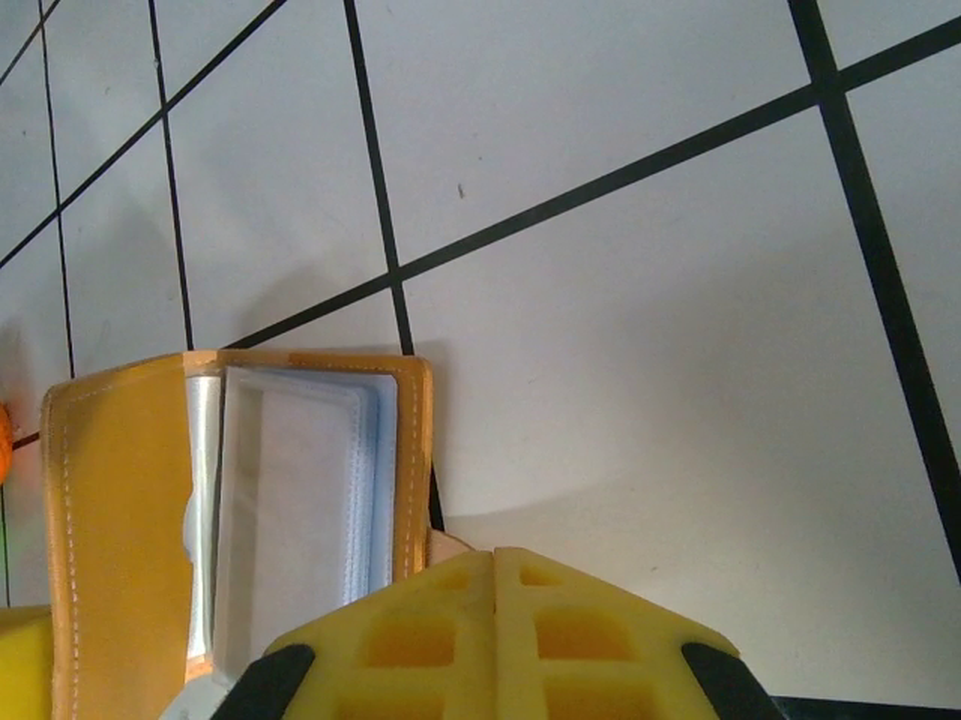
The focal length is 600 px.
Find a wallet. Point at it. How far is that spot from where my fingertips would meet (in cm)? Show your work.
Where the fingertips would meet: pixel (493, 585), depth: about 9.3 cm
Wallet: pixel (237, 491), depth: about 16.5 cm
Ahead = object depth - fingertip depth = 16.5 - 9.3 = 7.2 cm
Right of the fingertips: about -7.0 cm
Down from the fingertips: about 0.1 cm
Distance = sqrt(ahead^2 + right^2 + down^2) = sqrt(7.2^2 + (-7.0)^2 + 0.1^2) = 10.0 cm
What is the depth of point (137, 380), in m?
0.144
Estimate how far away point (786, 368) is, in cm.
10.0
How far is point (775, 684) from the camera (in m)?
0.100
